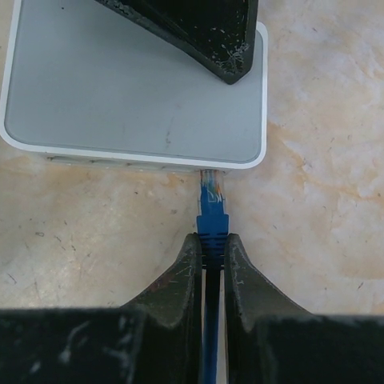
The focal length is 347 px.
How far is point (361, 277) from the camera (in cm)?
17.4
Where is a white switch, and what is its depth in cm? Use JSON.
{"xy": [136, 84], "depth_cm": 13.9}
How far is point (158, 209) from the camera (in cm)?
15.5
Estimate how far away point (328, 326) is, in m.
0.03
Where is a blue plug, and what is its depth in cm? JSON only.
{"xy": [213, 209], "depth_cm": 14.2}
